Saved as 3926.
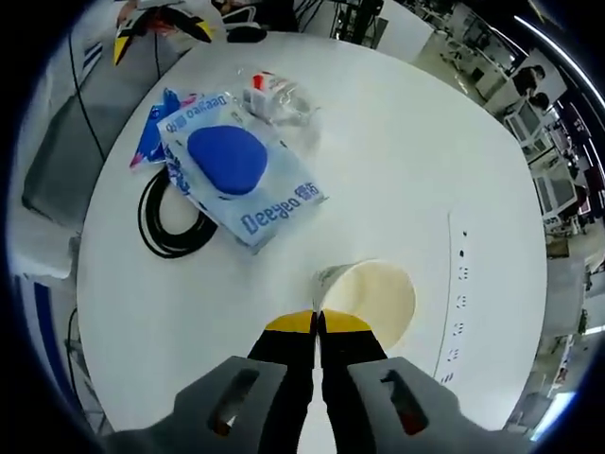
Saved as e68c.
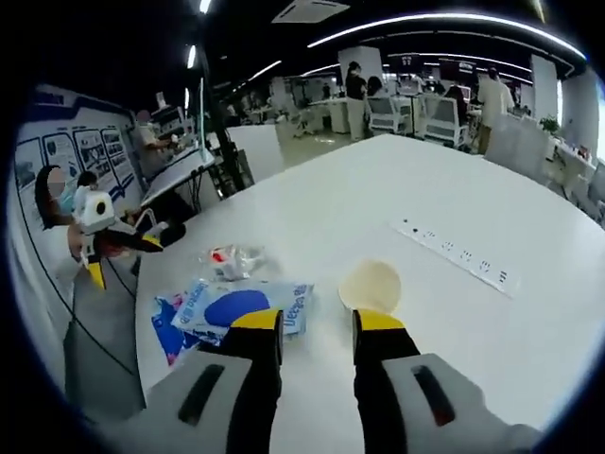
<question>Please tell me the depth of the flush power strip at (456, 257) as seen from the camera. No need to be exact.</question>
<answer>Maybe 28 cm.</answer>
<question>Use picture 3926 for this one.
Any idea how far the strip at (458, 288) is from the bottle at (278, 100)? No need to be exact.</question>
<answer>Close to 34 cm.</answer>
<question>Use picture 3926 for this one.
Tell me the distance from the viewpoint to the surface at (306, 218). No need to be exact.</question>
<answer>It's about 21 cm away.</answer>
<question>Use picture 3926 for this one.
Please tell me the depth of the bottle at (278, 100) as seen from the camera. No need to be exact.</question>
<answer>Maybe 20 cm.</answer>
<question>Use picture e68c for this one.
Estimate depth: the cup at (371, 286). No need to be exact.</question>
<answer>Approximately 20 cm.</answer>
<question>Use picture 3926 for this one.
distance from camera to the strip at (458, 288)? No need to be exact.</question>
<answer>The depth is 22 cm.</answer>
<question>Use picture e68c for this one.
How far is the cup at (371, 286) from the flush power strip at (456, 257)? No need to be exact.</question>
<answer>Just about 20 cm.</answer>
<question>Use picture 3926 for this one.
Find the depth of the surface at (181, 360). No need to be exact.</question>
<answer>Its depth is about 15 cm.</answer>
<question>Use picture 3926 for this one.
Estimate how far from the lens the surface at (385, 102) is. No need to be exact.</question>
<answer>The surface at (385, 102) sits about 30 cm away.</answer>
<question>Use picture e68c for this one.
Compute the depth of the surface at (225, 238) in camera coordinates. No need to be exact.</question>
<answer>Maybe 44 cm.</answer>
